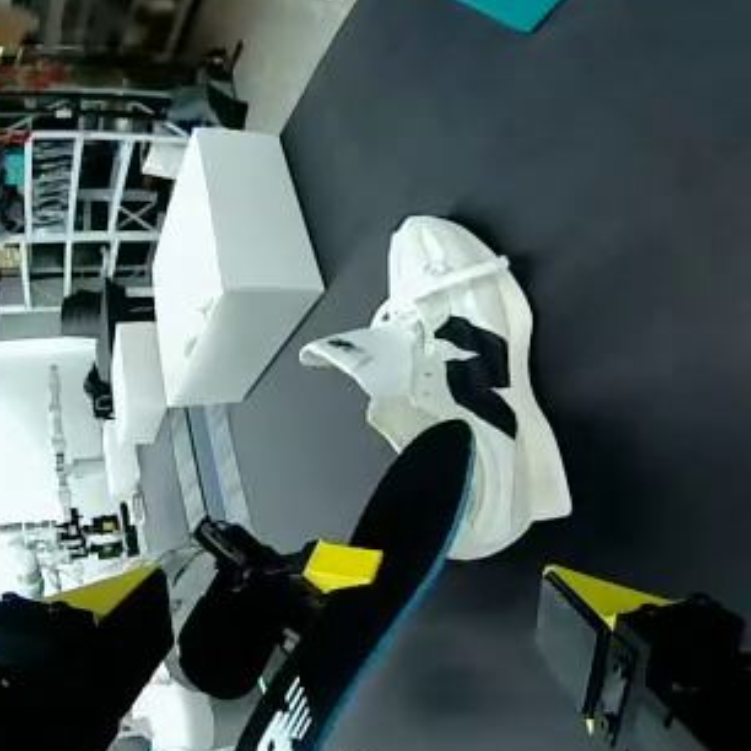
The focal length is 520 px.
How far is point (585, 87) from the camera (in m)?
0.314
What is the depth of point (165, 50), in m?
4.325
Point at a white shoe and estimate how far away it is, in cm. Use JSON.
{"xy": [442, 354], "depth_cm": 36.5}
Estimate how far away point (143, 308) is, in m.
3.893
